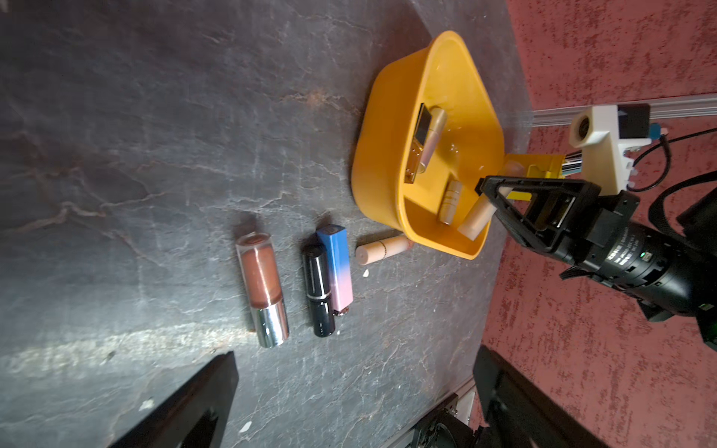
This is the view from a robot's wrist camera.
Query: Check whether the end effector's approach axis comes within 0.03 m of the beige tube located at [382, 251]. (yes/no)
Result: No.
Query: Robot self-check: advance 0.04 m in gripper direction; still short of the silver cap located at [271, 325]? (yes/no)
Result: Yes.
Query: What forward distance along the tool axis separates the fingertips from the pale beige lipstick located at [477, 219]? Roughly is fine.
Result: 0.20 m.
Query: Along the approach direction, how far must the gripper still advance to reach the beige tube located at [382, 251]? Roughly is fine.
Result: 0.16 m along the approach axis.
Query: Would you say the pale beige lipstick located at [477, 219] is left or right of the gripper?
Result: The pale beige lipstick located at [477, 219]? right.
Query: What lateral offset separates the silver cap located at [271, 325] from the gripper's fingertips? Roughly is fine.
Result: About 0.06 m to the left.
